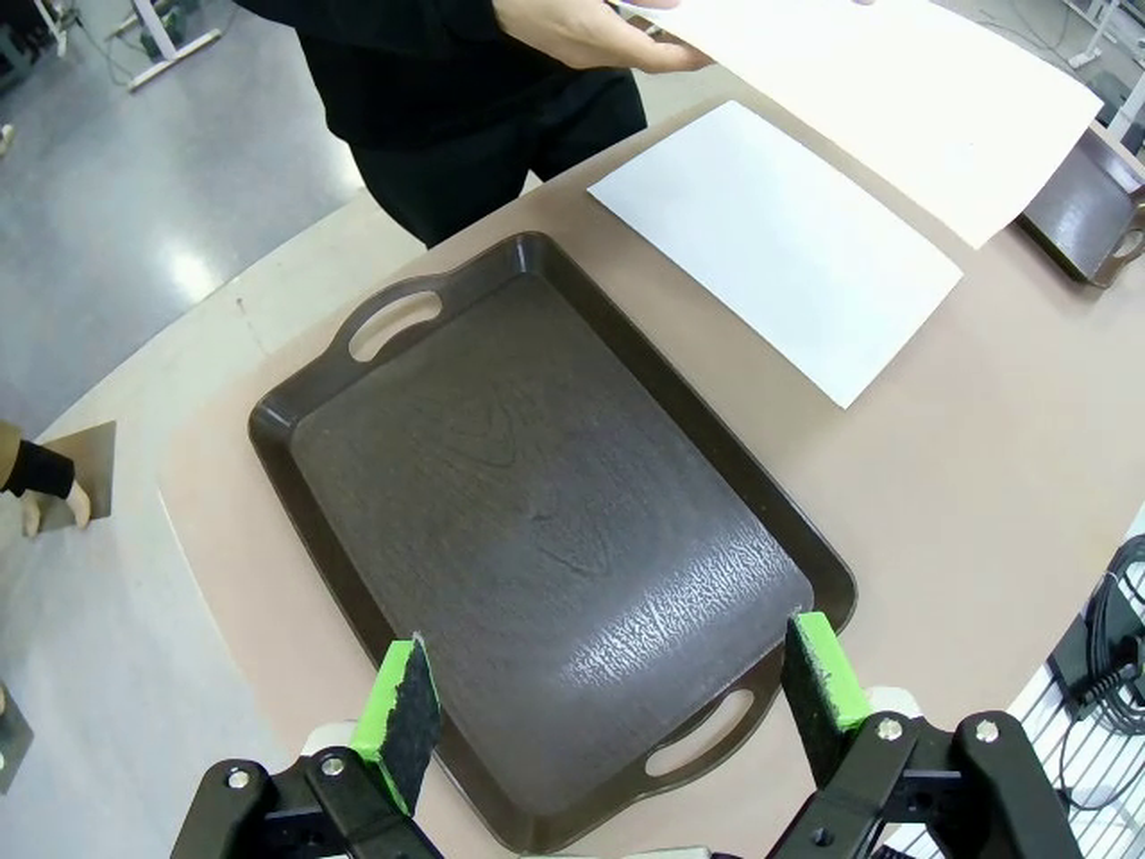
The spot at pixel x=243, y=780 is 36 centimeters above the work surface.
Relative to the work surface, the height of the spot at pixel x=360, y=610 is 2 centimeters.
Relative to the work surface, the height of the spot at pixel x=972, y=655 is 0 centimeters.
